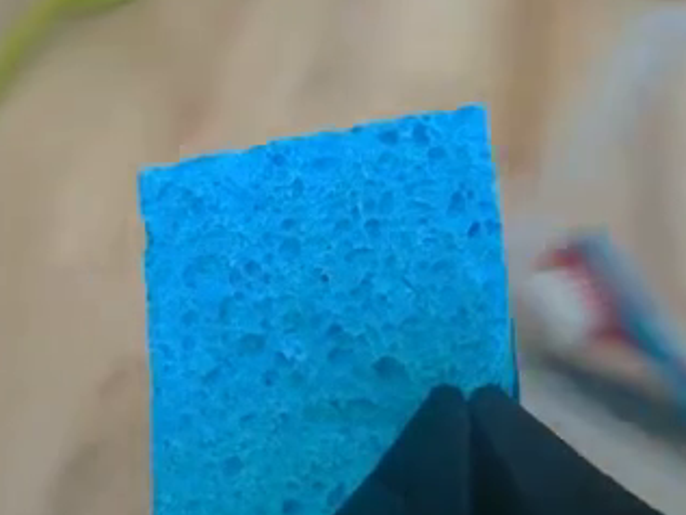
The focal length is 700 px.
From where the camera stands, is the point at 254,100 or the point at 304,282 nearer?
the point at 304,282

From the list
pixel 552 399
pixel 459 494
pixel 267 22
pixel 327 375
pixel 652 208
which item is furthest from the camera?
pixel 267 22

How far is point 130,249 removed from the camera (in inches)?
13.65

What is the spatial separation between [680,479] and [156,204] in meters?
0.29

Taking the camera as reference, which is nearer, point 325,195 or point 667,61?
point 325,195

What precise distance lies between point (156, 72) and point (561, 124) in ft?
0.78

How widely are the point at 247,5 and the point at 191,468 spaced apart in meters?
0.38

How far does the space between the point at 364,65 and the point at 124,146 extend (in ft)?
0.48

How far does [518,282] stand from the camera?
359mm

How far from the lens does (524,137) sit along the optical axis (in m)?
0.41

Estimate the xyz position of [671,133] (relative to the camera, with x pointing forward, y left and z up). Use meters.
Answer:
(0.429, -0.208, 0.079)

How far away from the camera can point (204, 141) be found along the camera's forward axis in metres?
0.39

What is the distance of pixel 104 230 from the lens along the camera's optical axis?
35.1cm

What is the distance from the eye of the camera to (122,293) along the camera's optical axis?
13.17 inches

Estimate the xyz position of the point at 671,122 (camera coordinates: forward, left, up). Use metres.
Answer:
(0.433, -0.210, 0.086)

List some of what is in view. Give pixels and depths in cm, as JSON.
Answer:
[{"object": "sponge", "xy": [319, 314], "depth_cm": 11.4}]

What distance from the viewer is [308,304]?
0.375 feet

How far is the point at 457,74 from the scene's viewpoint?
1.418 feet
